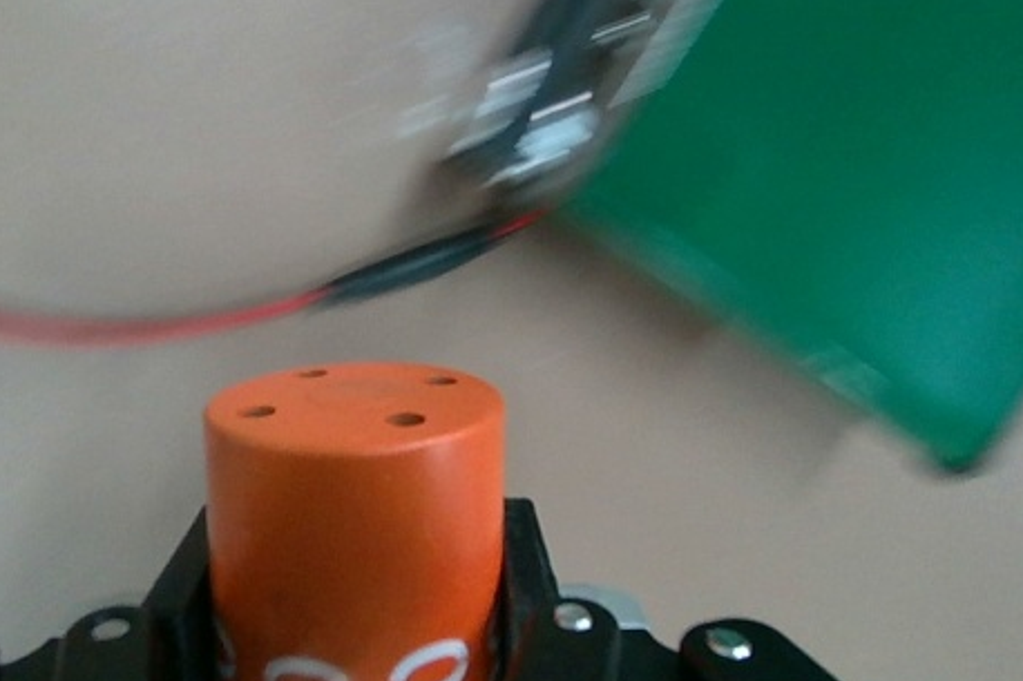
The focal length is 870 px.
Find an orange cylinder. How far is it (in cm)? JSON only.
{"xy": [354, 476], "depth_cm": 10.8}
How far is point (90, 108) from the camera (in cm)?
24.6
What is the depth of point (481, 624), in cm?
12.1
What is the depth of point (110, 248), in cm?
25.2
